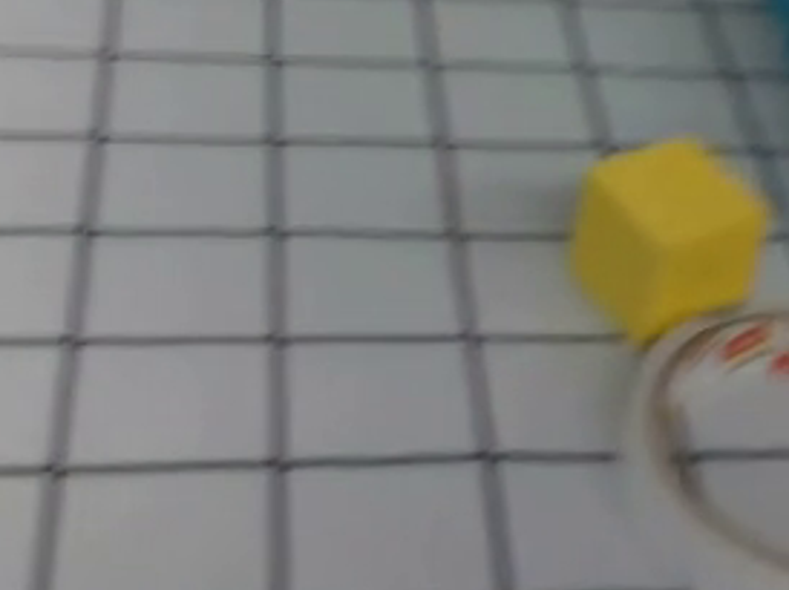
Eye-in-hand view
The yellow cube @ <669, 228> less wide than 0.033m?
No.
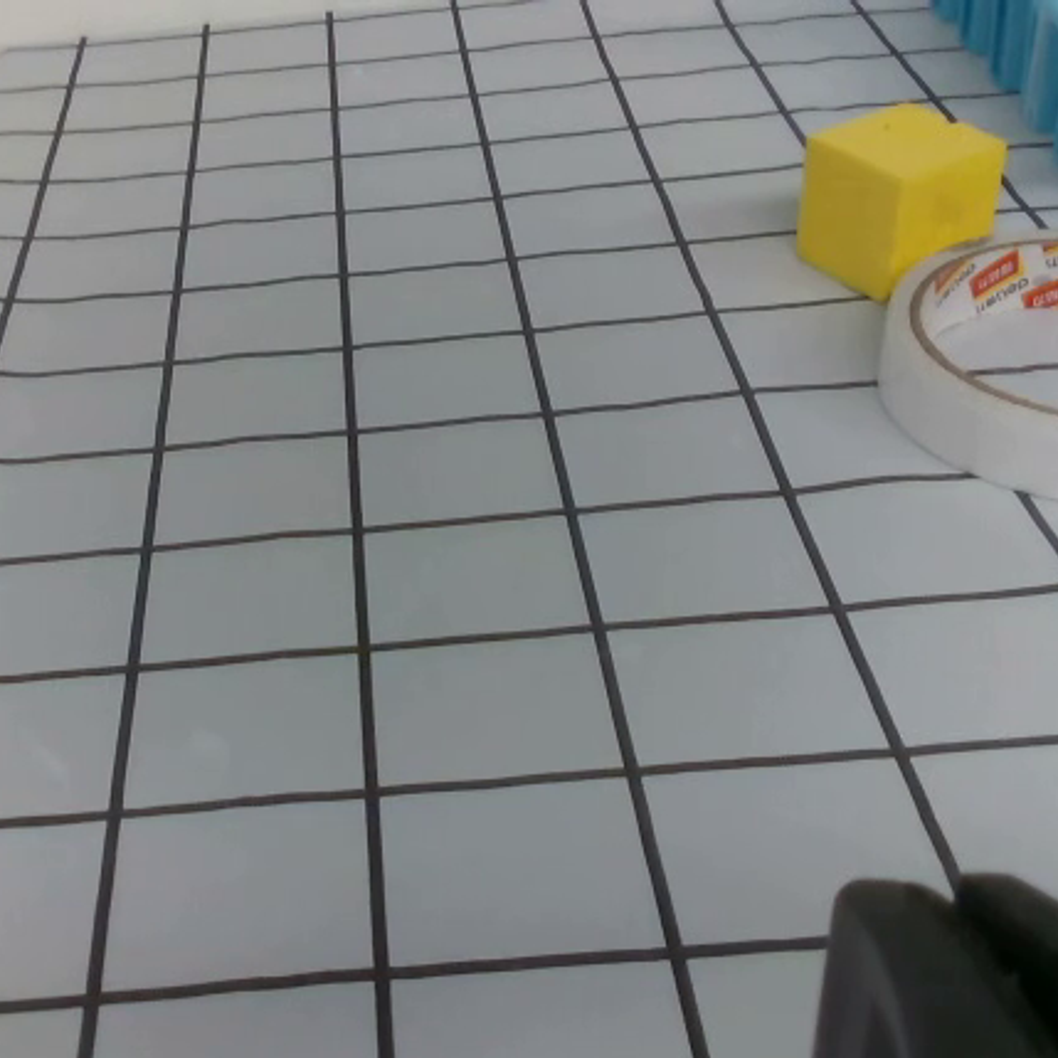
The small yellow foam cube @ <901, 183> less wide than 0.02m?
No.
